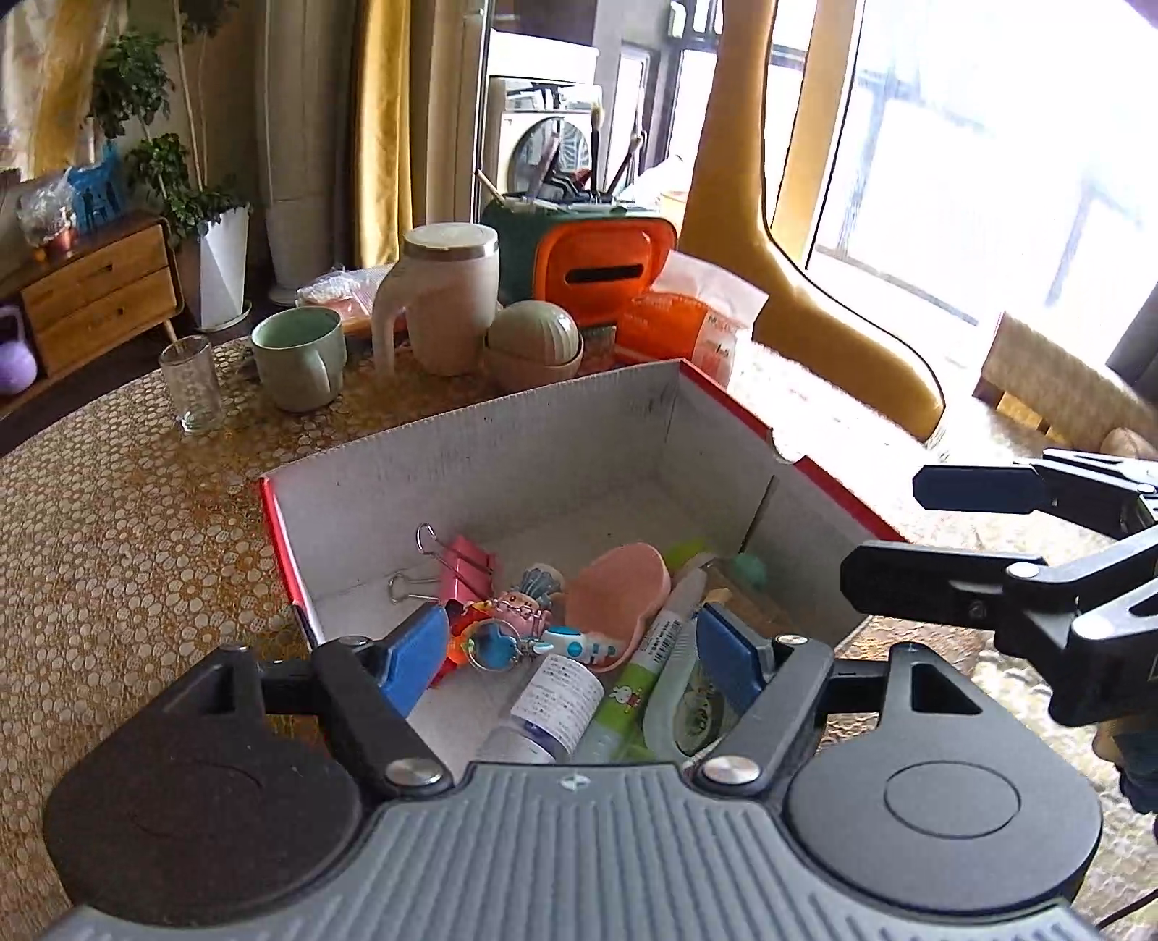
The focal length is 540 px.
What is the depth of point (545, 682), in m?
0.244
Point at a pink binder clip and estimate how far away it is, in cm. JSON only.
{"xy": [467, 565], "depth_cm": 32.0}
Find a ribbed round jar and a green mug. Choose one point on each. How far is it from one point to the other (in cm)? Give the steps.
Ribbed round jar: at (536, 337), depth ≈ 44.9 cm
Green mug: at (301, 355), depth ≈ 39.9 cm
Gap in the image plane ≈ 19.4 cm
Depth gap = 44.9 − 39.9 = 5.0 cm
Total distance = √(gap in the image plane² + depth gap²) = √(19.4² + 5.0²) = 20.0 cm
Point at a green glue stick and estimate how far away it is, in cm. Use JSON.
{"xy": [630, 695], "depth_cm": 25.1}
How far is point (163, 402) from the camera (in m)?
0.446
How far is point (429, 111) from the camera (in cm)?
135.2
